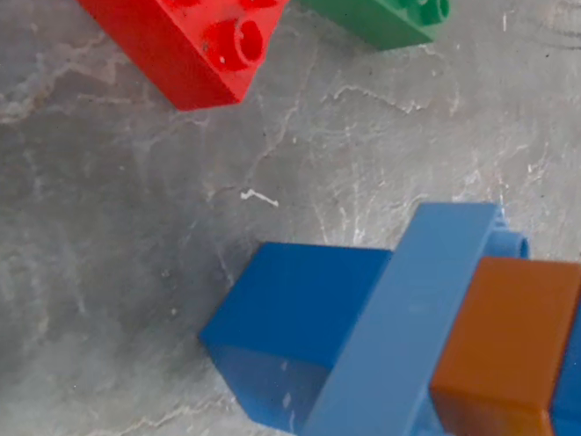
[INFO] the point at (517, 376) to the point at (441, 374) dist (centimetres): 1.2
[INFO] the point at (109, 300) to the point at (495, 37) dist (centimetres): 24.3
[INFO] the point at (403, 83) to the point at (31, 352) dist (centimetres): 16.0
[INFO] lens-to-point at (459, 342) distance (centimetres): 10.7
